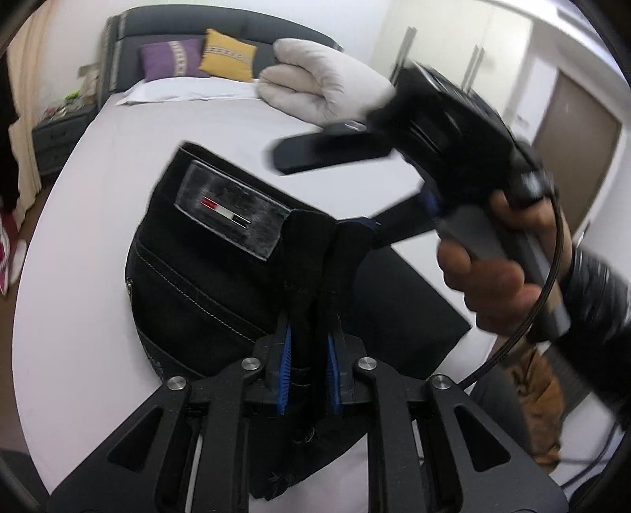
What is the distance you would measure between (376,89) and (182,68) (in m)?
1.23

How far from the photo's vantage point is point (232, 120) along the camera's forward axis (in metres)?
1.04

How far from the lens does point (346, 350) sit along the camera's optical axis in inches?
3.56

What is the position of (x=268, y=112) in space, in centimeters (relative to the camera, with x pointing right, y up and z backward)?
(-27.6, 87.8, -130.6)

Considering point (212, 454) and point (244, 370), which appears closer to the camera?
point (212, 454)

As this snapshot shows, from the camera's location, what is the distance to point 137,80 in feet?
3.38

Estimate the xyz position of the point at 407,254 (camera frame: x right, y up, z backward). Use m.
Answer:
(0.214, 0.005, -0.535)

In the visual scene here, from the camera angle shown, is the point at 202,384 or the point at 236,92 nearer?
the point at 202,384

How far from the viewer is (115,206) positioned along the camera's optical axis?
0.39 meters

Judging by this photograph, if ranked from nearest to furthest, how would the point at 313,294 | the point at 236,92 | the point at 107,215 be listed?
the point at 313,294 → the point at 107,215 → the point at 236,92

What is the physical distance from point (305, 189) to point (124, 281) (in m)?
0.49

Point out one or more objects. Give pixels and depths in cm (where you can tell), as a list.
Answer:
- nightstand (59, 133)
- white bed (78, 315)
- folded cream duvet (327, 87): 96.3 cm

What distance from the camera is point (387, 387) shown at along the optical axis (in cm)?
6.8

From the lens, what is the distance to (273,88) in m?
1.28

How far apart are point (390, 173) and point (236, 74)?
1379 millimetres

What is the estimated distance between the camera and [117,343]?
217 mm

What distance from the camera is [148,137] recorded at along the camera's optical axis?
69.1cm

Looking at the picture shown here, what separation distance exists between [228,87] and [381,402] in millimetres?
1883
